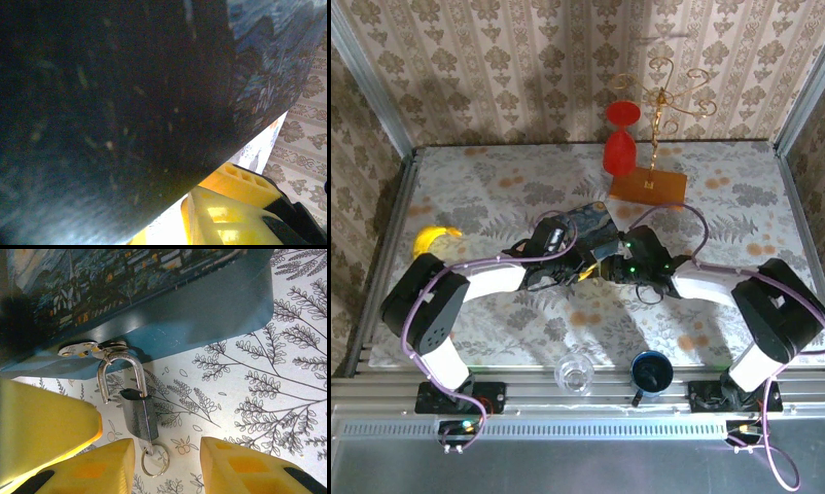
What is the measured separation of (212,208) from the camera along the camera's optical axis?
0.229ft

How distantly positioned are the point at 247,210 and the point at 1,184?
0.07 metres

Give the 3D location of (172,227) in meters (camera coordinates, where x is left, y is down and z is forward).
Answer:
(-0.008, 0.120, 0.227)

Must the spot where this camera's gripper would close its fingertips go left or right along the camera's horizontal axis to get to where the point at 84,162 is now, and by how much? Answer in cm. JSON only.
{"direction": "left", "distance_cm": 1.8}

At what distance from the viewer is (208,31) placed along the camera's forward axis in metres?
0.05

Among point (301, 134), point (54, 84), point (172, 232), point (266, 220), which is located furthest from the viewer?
point (301, 134)

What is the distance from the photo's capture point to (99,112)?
0.04 m

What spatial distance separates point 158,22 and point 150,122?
0.070 ft

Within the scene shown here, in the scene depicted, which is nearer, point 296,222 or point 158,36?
point 158,36

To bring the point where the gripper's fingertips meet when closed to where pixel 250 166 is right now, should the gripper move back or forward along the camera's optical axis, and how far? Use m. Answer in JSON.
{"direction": "forward", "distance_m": 0.337}

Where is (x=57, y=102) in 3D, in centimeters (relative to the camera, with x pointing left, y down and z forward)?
(1.8, -0.3, 3.4)

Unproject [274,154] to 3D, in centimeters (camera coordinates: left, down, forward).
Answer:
(-33.6, 9.9, 60.8)

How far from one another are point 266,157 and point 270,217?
0.53 m

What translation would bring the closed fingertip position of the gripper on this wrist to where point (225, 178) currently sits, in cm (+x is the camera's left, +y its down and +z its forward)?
(-3.9, 0.4, 4.2)

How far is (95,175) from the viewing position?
43 millimetres

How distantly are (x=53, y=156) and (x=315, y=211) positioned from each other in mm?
693

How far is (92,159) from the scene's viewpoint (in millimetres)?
41

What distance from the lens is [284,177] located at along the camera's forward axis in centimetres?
58.5

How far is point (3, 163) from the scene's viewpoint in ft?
0.11

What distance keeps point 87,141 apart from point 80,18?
0.02 meters

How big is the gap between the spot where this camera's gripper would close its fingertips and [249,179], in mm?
77

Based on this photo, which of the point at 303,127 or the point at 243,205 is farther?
the point at 303,127

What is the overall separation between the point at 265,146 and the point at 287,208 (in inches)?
15.25

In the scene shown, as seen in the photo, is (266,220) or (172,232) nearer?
(266,220)

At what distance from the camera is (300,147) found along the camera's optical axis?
1.865 ft

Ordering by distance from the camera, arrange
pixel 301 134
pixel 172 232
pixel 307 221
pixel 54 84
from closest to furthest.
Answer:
pixel 54 84
pixel 307 221
pixel 172 232
pixel 301 134

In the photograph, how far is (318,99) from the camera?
1.832 feet
